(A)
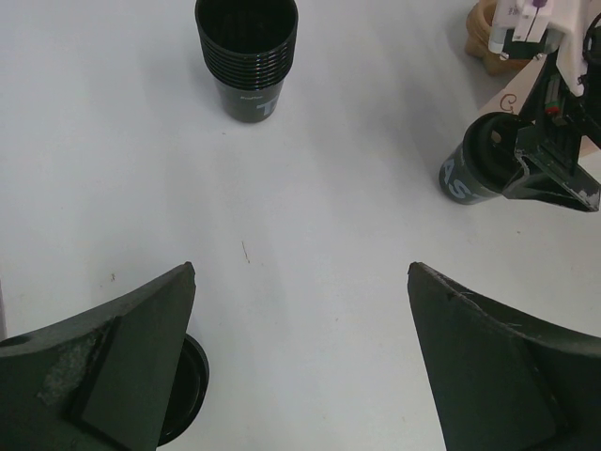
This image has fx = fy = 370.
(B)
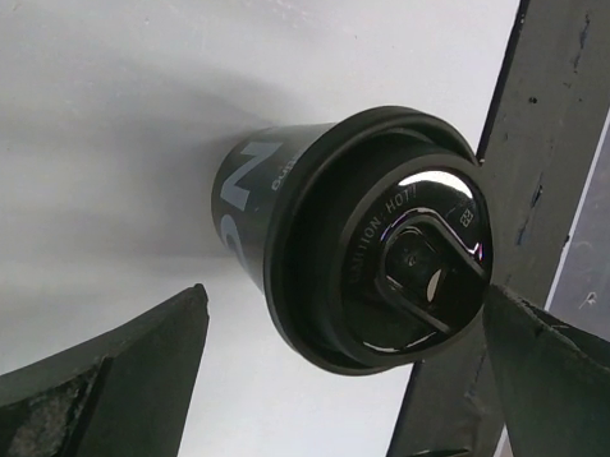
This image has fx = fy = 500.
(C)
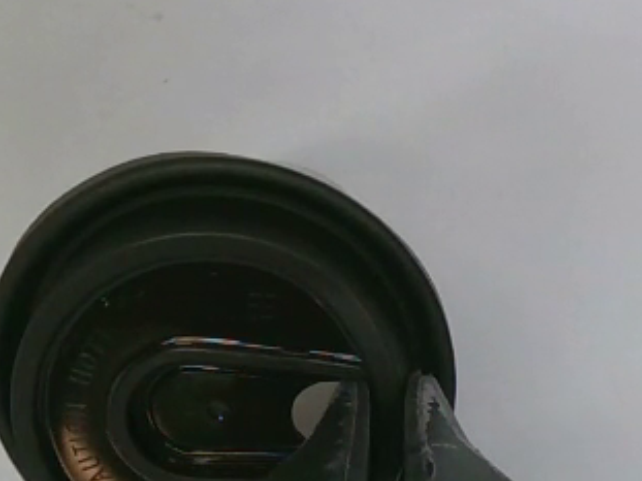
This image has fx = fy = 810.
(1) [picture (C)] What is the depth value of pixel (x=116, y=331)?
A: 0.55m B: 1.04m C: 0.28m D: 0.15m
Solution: D
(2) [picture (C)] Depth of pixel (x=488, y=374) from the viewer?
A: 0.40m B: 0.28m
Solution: B
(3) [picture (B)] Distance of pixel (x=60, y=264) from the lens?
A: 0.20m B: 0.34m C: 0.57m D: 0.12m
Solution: A
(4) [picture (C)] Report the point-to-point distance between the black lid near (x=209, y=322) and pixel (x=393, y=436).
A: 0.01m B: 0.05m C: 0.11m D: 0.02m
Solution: B
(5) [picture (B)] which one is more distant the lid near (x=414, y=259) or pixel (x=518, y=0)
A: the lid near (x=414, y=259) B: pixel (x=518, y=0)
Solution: B
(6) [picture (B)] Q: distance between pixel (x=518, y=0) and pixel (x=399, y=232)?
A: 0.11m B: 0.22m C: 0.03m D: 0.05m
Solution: B
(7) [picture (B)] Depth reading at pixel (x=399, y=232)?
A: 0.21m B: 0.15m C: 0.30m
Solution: B
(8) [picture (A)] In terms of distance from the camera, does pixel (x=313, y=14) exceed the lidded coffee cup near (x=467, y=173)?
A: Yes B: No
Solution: A
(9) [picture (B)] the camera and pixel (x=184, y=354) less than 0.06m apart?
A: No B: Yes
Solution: A
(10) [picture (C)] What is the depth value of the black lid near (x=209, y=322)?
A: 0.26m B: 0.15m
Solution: B
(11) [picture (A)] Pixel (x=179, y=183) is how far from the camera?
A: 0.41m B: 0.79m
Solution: A
